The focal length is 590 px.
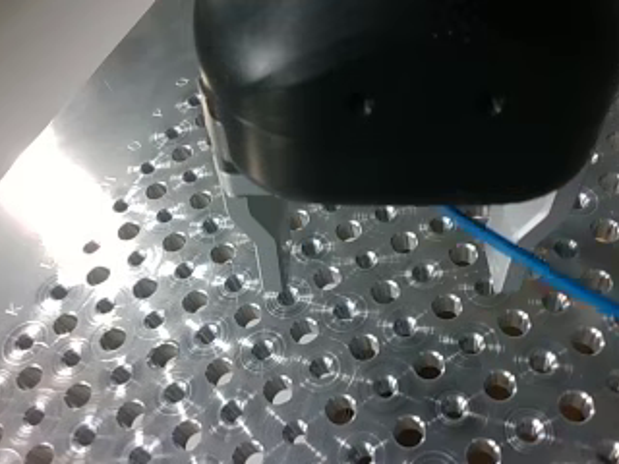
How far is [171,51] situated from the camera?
11.40 inches

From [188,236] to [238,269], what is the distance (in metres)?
0.03

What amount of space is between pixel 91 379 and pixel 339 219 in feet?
0.32

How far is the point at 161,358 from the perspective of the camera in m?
0.19

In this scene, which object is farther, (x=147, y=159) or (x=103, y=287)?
(x=147, y=159)

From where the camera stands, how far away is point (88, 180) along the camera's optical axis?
246mm

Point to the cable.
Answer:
(587,294)

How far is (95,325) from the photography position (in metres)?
0.20

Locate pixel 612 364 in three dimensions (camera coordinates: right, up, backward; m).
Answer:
(0.084, -0.037, -0.158)

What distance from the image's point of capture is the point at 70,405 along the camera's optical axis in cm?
18.6

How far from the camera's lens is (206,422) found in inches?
6.82

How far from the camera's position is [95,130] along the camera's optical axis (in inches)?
10.42

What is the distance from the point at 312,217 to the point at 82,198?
9.6 centimetres

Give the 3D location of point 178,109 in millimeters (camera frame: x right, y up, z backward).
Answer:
(-57, 53, -263)

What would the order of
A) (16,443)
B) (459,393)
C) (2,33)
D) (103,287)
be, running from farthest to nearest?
1. (2,33)
2. (103,287)
3. (16,443)
4. (459,393)

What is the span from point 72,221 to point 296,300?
0.10 m

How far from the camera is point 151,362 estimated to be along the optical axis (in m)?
0.19

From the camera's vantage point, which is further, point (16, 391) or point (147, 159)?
point (147, 159)
